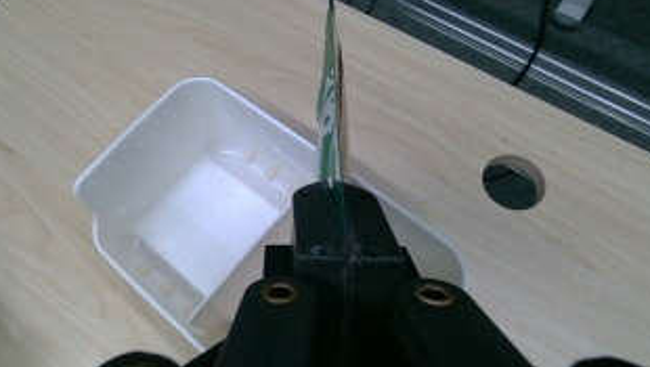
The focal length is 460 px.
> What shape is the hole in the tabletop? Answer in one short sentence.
The hole is round.
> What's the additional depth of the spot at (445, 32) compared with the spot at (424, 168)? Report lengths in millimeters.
approximately 904 millimetres
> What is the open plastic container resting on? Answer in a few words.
A wooden table
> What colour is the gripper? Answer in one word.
Black
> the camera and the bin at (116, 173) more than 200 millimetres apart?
yes
